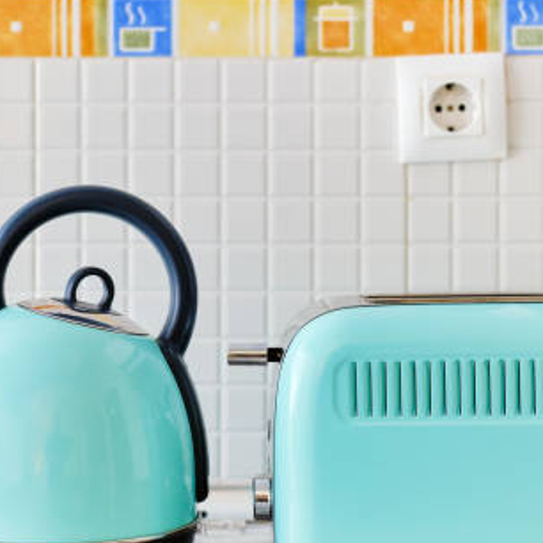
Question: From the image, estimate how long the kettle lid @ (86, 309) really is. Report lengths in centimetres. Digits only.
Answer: 8.9

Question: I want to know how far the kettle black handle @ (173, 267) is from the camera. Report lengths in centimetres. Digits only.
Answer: 104.7

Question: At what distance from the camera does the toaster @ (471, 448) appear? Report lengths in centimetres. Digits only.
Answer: 99.2

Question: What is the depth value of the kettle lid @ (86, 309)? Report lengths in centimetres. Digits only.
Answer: 105.0

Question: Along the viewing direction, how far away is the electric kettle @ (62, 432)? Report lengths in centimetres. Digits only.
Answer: 98.4

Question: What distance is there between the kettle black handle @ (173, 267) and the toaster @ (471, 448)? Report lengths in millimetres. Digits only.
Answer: 236

